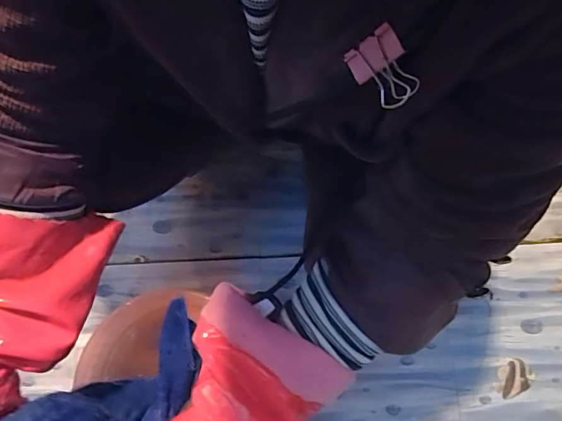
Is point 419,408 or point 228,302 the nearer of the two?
point 228,302

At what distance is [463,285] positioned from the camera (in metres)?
0.327

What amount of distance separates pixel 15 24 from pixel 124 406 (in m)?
0.369

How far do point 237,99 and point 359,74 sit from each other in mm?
124

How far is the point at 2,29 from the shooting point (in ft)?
0.870

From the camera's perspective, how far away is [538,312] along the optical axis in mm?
716

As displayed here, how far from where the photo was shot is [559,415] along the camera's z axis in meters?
0.688

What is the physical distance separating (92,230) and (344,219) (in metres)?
0.239

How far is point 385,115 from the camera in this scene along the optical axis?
0.254 meters

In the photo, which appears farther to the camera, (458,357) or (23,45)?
(458,357)

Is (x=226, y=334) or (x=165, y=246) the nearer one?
(x=226, y=334)

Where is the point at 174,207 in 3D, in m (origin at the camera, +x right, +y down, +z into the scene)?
(-0.187, -0.005, 0.777)

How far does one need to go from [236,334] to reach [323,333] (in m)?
0.066

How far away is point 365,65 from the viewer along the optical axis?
0.203 metres

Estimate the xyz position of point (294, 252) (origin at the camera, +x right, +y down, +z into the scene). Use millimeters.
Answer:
(23, 70, 742)

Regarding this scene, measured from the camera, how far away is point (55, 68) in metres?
0.291

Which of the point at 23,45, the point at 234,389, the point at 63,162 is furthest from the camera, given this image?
the point at 63,162

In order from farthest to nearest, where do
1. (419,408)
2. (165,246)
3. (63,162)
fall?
1. (165,246)
2. (419,408)
3. (63,162)

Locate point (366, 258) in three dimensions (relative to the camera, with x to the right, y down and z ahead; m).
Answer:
(0.066, 0.036, 0.338)

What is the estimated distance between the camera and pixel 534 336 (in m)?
0.713

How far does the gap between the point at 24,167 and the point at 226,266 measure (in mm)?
442

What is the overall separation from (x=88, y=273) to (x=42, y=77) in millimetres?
192

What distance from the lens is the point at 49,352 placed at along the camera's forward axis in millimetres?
392
